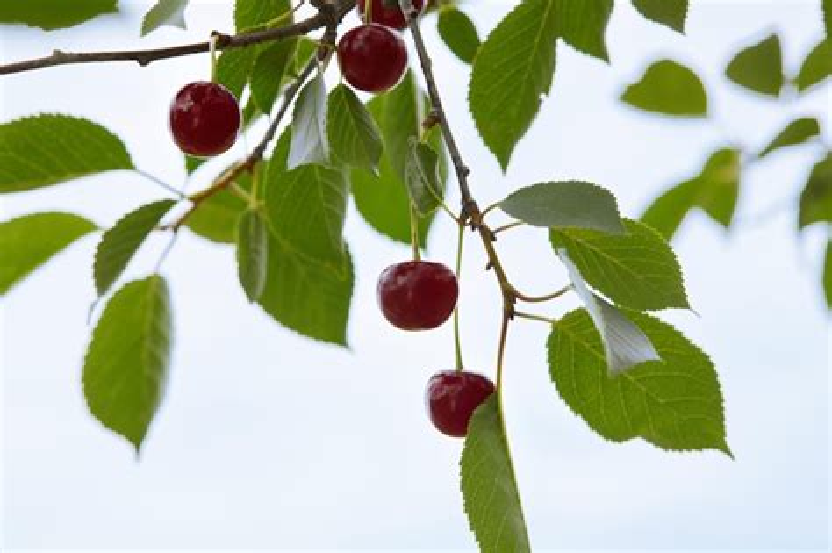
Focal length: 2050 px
Query: i need the depth for the green leaf at [639, 390]
(a) 12.6 centimeters (b) 50.4 centimeters (c) 25.2 centimeters
Result: (b) 50.4 centimeters
Query: would the red cherry at [418, 294] be more than 3 centimeters across
(a) Yes (b) No
Result: (b) No
Query: Width of the green leaf at [639, 390] greater than 5.9 centimeters?
(a) No (b) Yes
Result: (a) No
Query: Give the 3D distance separating the green leaf at [639, 390] and the red cherry at [418, 294].
(a) 3.2 centimeters (b) 1.7 centimeters (c) 11.6 centimeters (d) 6.1 centimeters
Result: (d) 6.1 centimeters
